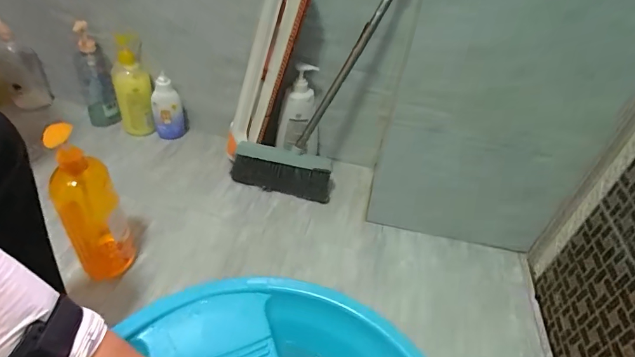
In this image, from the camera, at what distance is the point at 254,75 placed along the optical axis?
898 mm

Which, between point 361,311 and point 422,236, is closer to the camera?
point 361,311

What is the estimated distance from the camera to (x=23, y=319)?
0.266 metres

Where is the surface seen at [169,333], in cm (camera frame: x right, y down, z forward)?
(-19.3, 20.2, 48.9)

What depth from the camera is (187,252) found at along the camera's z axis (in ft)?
2.478

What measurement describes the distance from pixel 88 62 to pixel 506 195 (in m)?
1.045

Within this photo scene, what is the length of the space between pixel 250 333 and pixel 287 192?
0.441m

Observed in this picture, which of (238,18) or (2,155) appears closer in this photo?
(2,155)

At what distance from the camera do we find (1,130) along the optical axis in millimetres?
380

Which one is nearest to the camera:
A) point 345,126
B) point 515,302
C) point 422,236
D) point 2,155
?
point 2,155

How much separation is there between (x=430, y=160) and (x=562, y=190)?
242 millimetres

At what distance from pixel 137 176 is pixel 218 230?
0.293 metres

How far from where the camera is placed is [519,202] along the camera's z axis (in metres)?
0.736

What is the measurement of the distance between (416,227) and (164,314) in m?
0.560

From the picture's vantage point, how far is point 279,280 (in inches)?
21.45

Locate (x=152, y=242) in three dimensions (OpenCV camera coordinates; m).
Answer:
(-0.341, 0.133, 0.776)

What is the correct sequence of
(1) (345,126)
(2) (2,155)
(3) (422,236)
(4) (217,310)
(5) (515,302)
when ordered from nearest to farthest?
(2) (2,155), (4) (217,310), (5) (515,302), (3) (422,236), (1) (345,126)

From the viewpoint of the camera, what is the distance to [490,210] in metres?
0.765

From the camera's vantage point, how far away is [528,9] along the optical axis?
54.5 centimetres

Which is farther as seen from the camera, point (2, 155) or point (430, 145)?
point (430, 145)

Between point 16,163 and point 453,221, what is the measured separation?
0.746 meters

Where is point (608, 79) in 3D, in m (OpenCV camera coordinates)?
(0.463, -0.157, 0.598)

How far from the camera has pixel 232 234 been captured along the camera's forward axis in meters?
0.787
